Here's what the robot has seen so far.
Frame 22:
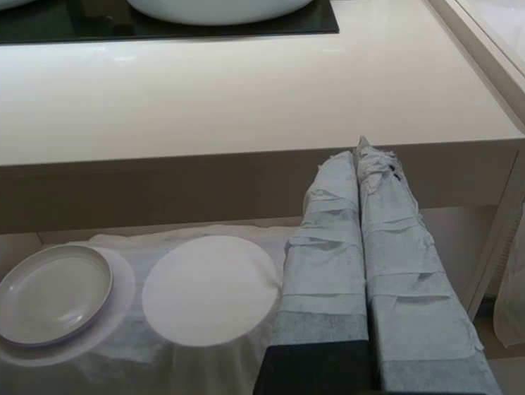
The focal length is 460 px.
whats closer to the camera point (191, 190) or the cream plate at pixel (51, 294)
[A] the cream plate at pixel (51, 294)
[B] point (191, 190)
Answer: B
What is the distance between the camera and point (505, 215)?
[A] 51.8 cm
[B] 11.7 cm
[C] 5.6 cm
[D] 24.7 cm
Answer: A
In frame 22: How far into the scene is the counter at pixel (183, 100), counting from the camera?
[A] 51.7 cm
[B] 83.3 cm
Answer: A
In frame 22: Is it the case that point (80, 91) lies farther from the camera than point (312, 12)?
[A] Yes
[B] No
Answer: B
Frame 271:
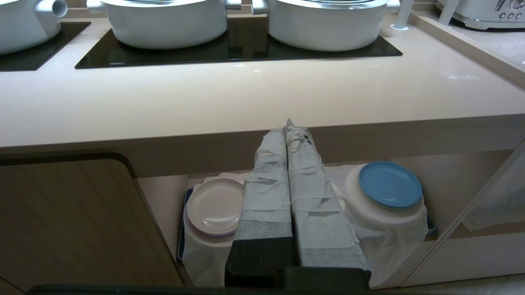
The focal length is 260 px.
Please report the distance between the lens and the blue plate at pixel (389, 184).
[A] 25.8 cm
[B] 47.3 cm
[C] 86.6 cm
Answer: C
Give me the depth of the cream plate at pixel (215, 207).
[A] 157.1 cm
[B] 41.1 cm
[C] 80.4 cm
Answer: C
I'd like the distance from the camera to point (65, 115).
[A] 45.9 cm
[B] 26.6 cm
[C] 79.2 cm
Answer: A
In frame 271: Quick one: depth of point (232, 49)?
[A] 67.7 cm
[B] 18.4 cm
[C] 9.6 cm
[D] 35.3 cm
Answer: A
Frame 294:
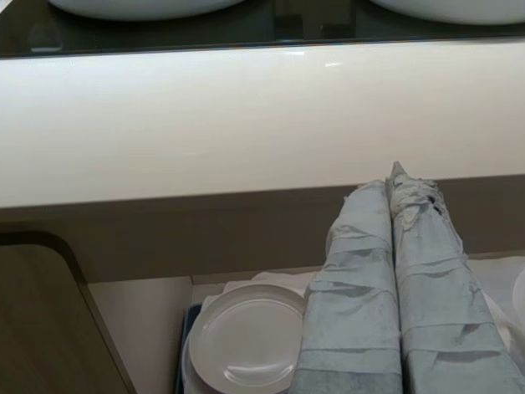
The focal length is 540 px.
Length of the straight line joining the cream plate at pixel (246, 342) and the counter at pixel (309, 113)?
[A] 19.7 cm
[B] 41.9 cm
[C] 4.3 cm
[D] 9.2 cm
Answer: B
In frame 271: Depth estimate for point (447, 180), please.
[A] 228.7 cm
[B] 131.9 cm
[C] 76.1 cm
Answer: C
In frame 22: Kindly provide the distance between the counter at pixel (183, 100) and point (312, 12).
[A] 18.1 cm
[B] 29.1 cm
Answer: B
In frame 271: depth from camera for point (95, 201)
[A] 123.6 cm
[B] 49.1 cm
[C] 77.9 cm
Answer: B
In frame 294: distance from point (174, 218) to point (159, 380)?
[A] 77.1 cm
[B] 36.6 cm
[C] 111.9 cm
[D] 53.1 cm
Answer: B
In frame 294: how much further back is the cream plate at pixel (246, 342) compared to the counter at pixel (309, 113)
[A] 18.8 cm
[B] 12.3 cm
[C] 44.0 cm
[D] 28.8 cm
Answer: D
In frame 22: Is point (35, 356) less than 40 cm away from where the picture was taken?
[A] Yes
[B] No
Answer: B
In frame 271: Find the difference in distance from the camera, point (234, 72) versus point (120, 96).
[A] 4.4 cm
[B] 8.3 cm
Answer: B
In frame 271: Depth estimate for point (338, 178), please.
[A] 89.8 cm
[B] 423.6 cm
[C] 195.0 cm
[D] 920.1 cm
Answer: A
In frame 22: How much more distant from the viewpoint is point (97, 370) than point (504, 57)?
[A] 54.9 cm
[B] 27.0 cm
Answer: B
